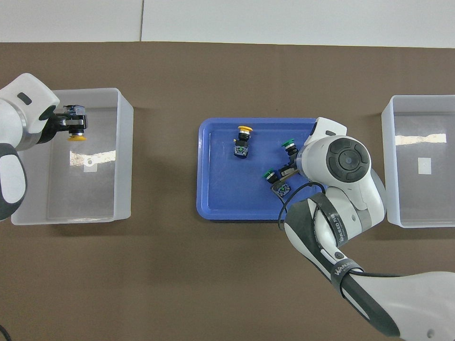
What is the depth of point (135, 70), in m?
0.92
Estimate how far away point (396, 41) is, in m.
0.94
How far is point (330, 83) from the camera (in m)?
0.92
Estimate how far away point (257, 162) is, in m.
0.89
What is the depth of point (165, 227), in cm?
85.6
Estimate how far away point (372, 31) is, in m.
0.94
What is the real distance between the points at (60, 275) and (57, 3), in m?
0.77
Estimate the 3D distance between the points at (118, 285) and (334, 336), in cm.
56.3
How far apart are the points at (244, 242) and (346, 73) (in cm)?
54.9
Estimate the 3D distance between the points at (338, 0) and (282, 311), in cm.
88.9
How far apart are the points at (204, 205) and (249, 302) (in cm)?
27.4
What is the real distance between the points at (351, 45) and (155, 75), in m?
0.56
